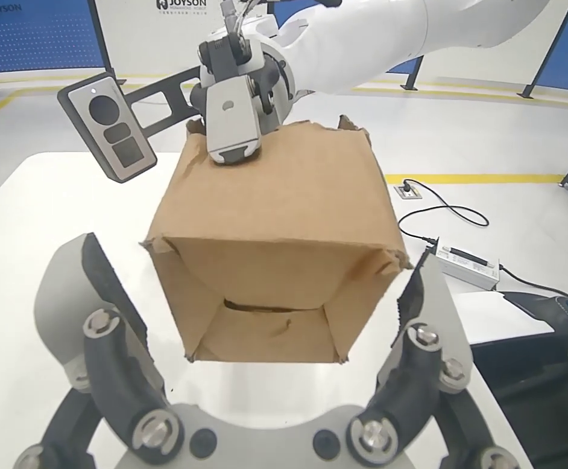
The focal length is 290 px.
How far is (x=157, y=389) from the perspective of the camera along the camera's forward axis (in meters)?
0.07

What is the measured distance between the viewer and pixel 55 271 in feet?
0.27

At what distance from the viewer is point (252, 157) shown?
11.3 centimetres

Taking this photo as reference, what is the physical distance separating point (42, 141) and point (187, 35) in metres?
1.47

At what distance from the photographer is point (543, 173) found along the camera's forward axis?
190.6 cm

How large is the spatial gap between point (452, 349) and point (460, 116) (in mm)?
3032

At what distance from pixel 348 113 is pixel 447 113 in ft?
2.98

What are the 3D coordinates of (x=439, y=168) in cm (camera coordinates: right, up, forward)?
(98.6, 41.7, 186.9)

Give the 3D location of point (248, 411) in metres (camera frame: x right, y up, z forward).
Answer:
(-0.030, -0.150, 0.238)

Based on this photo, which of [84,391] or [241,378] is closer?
[84,391]

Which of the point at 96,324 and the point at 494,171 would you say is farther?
the point at 494,171

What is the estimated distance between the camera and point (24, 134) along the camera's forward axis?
1.77m

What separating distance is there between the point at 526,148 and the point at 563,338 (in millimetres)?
2151

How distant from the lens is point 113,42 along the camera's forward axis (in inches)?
91.82

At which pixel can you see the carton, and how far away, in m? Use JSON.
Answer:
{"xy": [267, 218], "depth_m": 0.092}

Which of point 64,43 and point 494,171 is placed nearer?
point 494,171

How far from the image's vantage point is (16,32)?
211.9 cm

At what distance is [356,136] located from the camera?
125 mm
